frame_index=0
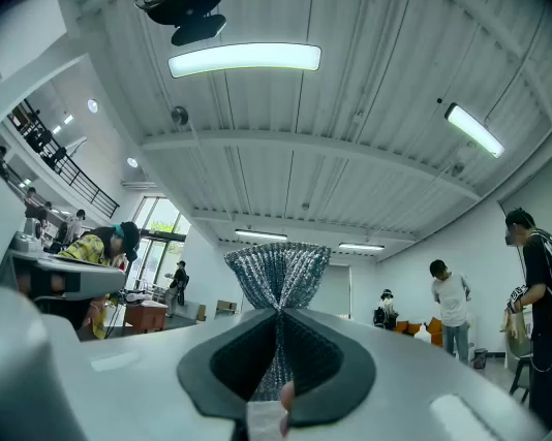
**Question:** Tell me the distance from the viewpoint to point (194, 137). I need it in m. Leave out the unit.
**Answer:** 1.56

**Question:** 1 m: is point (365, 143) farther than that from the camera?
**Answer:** Yes.

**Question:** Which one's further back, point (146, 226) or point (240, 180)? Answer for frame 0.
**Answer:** point (146, 226)

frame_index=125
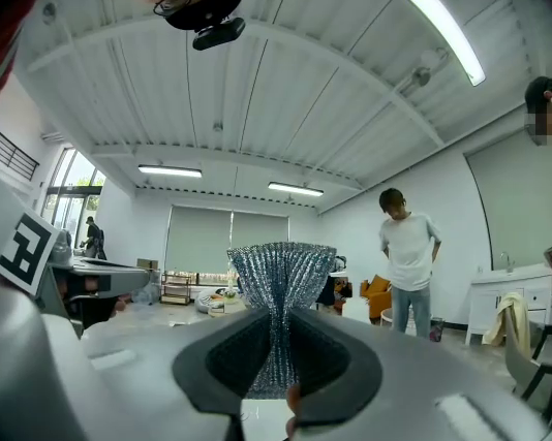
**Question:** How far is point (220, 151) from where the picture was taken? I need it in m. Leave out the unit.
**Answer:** 2.43

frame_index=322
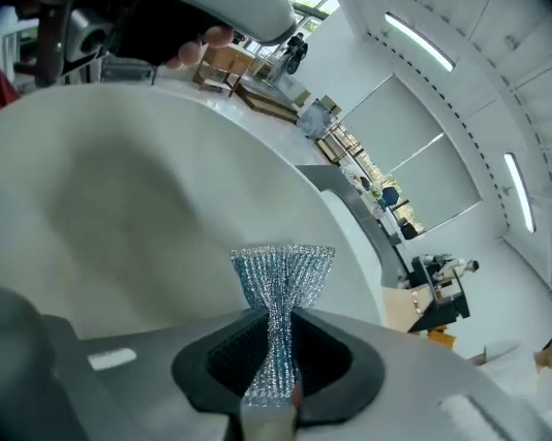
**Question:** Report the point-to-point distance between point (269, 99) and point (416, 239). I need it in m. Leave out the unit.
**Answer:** 4.57

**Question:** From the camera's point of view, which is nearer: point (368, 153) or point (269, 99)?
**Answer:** point (269, 99)

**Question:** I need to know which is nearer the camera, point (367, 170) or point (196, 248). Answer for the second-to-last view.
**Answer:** point (367, 170)

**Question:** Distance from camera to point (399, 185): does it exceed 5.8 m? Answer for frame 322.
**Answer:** No.

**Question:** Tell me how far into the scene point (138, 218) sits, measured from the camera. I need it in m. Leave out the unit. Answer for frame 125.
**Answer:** 3.40

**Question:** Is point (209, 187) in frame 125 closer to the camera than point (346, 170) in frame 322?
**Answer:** No.

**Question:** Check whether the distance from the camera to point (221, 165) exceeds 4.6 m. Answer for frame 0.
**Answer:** No.

